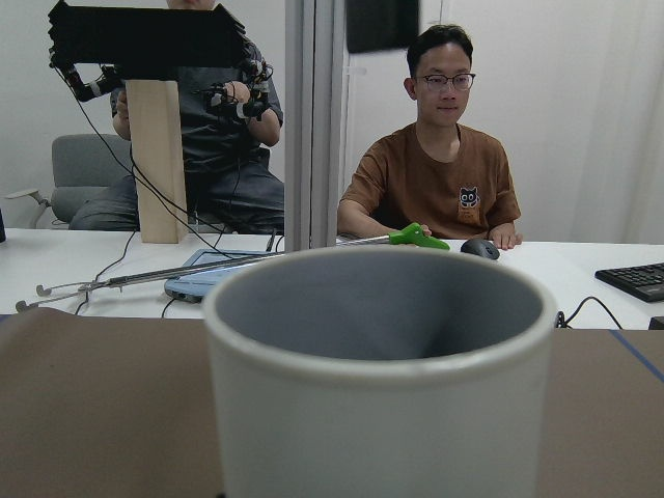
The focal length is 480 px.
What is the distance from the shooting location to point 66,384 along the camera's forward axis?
0.489m

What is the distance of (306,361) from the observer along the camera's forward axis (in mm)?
83

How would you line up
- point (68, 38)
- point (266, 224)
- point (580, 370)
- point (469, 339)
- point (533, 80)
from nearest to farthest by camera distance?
point (469, 339)
point (580, 370)
point (68, 38)
point (266, 224)
point (533, 80)

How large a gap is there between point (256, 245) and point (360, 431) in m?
1.123

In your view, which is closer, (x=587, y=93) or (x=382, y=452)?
(x=382, y=452)

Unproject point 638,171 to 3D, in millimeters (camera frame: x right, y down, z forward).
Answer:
(1416, -352, 2220)

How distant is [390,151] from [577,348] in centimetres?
95.9

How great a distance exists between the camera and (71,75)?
45.39 inches

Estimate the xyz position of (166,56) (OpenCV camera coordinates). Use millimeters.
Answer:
(-377, -432, 1085)

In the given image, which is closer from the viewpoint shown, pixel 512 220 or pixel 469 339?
pixel 469 339

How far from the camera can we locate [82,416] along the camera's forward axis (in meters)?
0.444

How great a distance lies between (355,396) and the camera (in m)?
0.082

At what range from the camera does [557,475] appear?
1.294 feet

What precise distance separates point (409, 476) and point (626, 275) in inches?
45.88

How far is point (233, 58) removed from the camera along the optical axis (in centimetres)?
109.2

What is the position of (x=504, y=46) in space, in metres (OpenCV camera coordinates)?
(0.831, -0.976, 2.323)

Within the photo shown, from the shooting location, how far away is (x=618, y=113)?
2277 mm

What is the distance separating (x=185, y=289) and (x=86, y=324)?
0.291 meters

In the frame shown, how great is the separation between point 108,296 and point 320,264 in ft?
2.914

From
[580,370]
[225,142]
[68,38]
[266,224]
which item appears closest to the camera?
[580,370]

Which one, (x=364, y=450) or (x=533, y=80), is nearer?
(x=364, y=450)

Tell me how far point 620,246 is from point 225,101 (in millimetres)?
1152

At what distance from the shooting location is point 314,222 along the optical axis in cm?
56.0
